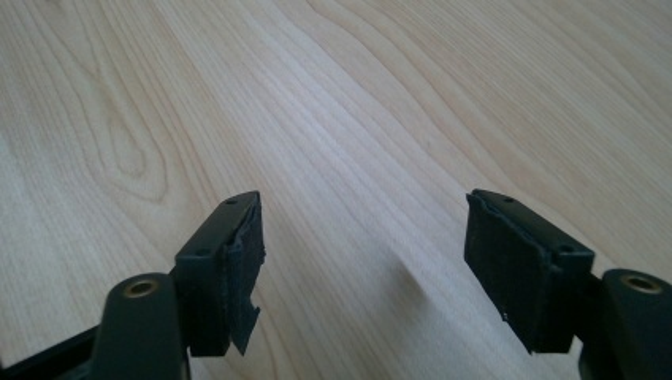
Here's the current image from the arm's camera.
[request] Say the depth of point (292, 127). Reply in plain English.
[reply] Point (292, 127) has a depth from the camera of 0.148 m.
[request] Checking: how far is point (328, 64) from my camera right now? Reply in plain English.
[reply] The scene depth at point (328, 64) is 0.166 m.
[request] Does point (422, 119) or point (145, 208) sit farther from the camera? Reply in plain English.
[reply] Depth comparison of point (422, 119) and point (145, 208): the farther is point (422, 119).
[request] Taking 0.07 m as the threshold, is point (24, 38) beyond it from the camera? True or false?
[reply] True
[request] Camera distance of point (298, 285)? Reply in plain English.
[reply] In this image, the depth of point (298, 285) is roughly 0.122 m.
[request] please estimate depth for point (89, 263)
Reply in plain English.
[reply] Point (89, 263) is at a depth of 0.116 m.
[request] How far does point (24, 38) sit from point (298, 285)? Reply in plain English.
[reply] The distance separating point (298, 285) and point (24, 38) is roughly 0.162 m.
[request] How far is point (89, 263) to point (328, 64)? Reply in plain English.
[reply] The distance of point (89, 263) from point (328, 64) is about 0.128 m.
